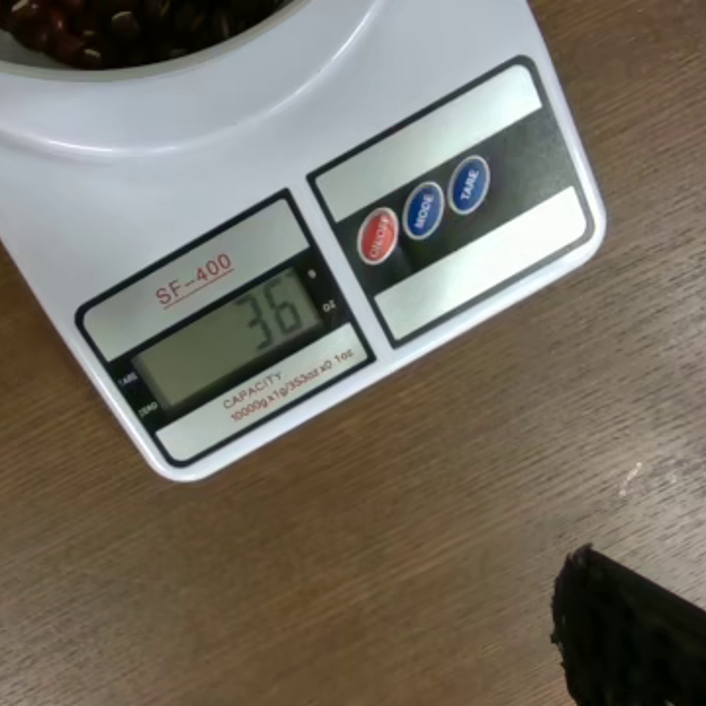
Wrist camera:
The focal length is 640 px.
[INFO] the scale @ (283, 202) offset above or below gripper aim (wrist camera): up by 0.03 m
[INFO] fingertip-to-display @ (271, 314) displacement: right by 0.00 m, up by 0.00 m, forward by 0.10 m
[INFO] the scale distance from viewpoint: 0.17 m
